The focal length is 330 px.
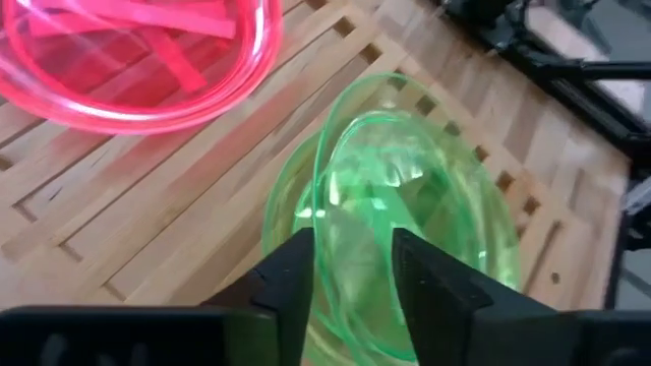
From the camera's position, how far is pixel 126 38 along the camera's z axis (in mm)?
170

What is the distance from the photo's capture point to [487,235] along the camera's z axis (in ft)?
0.66

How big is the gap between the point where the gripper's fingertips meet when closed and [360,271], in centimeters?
6.9

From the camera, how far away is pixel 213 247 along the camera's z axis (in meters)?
0.16

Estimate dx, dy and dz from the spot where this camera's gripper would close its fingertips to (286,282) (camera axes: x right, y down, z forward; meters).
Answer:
(-0.019, 0.001, -0.042)

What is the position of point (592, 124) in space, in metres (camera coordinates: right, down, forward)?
(0.221, -0.051, 0.272)

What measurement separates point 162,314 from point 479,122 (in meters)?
0.24

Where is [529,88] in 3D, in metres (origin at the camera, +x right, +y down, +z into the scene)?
(0.162, -0.077, 0.261)

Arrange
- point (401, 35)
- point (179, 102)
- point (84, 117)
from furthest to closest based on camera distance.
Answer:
1. point (401, 35)
2. point (179, 102)
3. point (84, 117)

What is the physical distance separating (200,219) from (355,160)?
0.292ft

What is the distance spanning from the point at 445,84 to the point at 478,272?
0.19m

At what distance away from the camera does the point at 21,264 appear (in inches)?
5.38

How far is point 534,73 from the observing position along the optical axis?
26.2 cm

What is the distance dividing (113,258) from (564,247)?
27.0 centimetres

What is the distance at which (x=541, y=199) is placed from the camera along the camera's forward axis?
0.23 meters

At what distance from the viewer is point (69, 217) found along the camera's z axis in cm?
14.5

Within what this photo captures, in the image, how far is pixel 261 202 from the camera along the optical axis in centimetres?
17.3

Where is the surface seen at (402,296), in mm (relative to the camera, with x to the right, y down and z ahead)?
(21, 32, 93)

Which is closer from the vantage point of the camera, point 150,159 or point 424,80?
point 150,159

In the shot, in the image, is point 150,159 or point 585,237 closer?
point 150,159

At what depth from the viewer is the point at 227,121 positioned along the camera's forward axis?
0.582 feet

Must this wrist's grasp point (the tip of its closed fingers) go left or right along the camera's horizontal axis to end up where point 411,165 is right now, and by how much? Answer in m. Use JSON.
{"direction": "right", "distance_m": 0.041}

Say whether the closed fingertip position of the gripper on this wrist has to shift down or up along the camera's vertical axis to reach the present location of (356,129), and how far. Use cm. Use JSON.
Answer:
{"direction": "up", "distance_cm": 5.2}

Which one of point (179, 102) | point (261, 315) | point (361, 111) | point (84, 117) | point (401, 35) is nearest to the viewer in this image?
point (261, 315)

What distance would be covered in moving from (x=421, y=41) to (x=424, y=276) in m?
0.21

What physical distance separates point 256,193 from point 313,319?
6.9 cm
